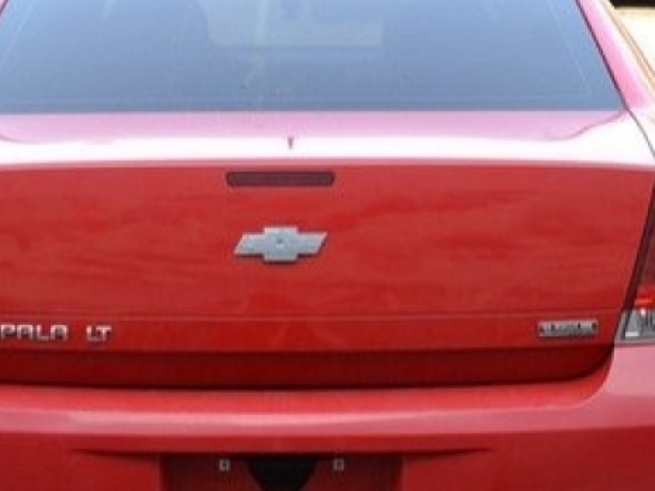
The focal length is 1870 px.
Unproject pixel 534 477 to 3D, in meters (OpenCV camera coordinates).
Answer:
(0.36, 0.41, 3.27)

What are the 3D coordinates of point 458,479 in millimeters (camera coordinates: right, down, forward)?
(229, 408, 3257)

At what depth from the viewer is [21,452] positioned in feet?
10.7

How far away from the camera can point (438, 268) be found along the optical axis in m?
3.31

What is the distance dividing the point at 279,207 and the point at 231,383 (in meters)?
0.33

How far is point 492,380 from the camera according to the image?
3341 mm

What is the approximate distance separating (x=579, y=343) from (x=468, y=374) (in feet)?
0.69

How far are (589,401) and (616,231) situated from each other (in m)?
0.32

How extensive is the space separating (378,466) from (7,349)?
69 centimetres

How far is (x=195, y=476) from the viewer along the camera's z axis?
3.28 m

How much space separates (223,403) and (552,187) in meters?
0.71

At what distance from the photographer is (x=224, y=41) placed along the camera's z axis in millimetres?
4097

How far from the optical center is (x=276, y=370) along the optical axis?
131 inches

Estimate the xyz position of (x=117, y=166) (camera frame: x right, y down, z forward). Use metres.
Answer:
(-0.38, -0.14, 3.37)

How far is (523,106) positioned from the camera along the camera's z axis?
3768 millimetres

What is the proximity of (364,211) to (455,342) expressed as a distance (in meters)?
0.28

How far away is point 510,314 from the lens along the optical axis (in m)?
3.31

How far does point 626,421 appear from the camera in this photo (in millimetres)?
3301
